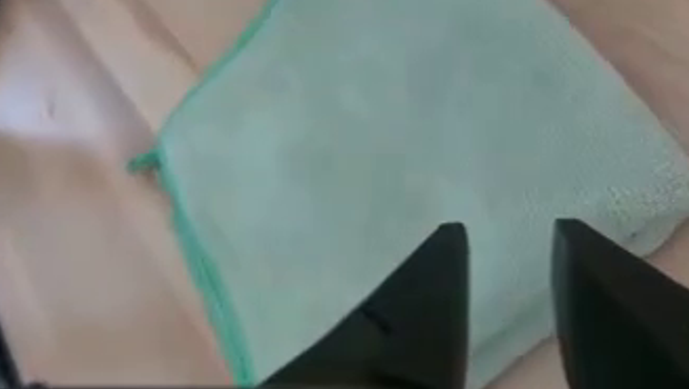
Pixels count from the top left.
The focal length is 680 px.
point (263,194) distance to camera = 310 millimetres
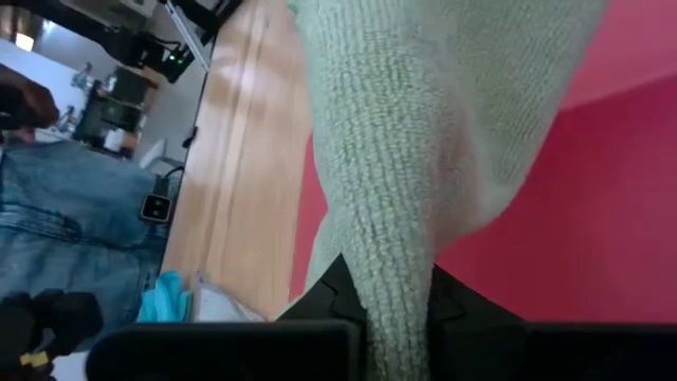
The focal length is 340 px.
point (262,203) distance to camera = 382 millimetres
